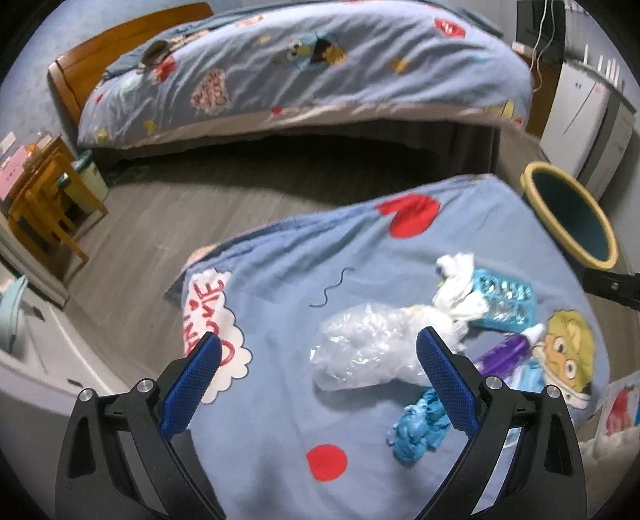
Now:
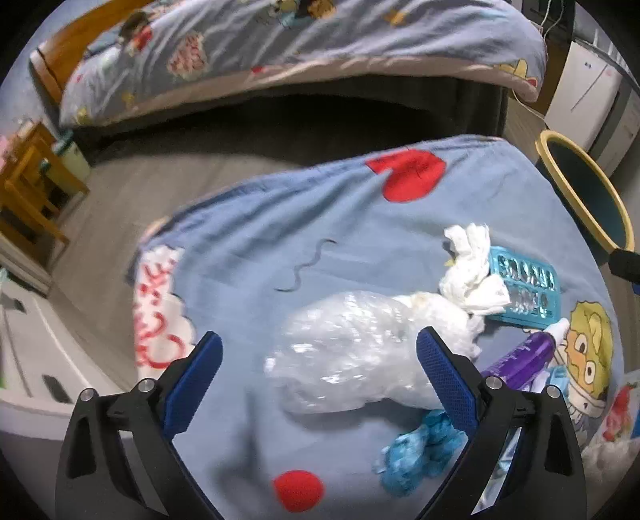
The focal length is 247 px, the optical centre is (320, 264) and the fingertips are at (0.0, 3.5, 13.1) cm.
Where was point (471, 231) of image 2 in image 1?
[457, 259]
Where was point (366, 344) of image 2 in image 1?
[380, 336]
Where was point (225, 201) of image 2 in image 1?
[265, 235]
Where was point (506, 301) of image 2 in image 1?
[485, 310]
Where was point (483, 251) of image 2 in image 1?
[467, 274]
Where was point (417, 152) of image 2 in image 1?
[416, 196]
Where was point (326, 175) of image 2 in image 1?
[346, 217]
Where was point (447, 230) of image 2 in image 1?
[438, 259]
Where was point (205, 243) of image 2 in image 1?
[252, 268]
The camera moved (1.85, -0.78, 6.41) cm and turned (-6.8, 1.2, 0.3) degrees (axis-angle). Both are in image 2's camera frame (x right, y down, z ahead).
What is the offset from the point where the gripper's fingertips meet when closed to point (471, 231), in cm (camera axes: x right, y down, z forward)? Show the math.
Same point in image 1: (457, 259)
Lens distortion: too large to triangulate
Depth by eye ~ 18.7 cm
Right of the camera ~ 13.3 cm
Down from the camera ~ -2.9 cm
Offset = (right, down, depth) - fingertips = (13.3, -2.9, 18.7) - (0.0, 3.5, 13.1) = (13.3, -6.4, 5.6) cm
Would the fingertips close on that exact spot? no
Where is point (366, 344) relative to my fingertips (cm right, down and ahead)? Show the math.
Same point in image 1: (380, 336)
Lens distortion: small
Corrected for the turn = (380, 336) rotated by (6.8, -1.2, -0.3) degrees = (373, 305)
Disparity in y = 305 - 344 = -39 px
Pixels from centre = 305 - 264 = 41 px
Depth = (focal length * move down - pixels from centre * move ahead) / disparity = (247 * (-0.78) - 41 * 6.41) / (-39) = (-192.66 - 262.81) / (-39) = -455.47 / (-39) = 11.7 cm
Right of the camera ~ 2.3 cm
Down from the camera ~ 4.0 cm
Offset = (right, down, depth) - fingertips = (2.3, 4.0, 11.7) - (0.0, 3.5, 13.1) = (2.3, 0.5, -1.4) cm
Would the fingertips close on that exact spot? maybe
